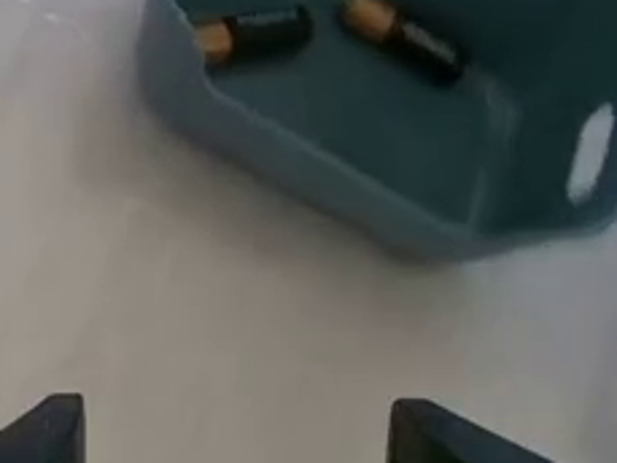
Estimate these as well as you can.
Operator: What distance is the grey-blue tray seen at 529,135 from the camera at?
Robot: approx. 33.5 centimeters
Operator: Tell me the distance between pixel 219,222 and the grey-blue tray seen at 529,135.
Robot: approx. 12.0 centimeters
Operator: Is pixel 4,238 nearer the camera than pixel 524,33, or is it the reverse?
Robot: pixel 4,238
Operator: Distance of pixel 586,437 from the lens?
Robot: approx. 32.1 centimeters
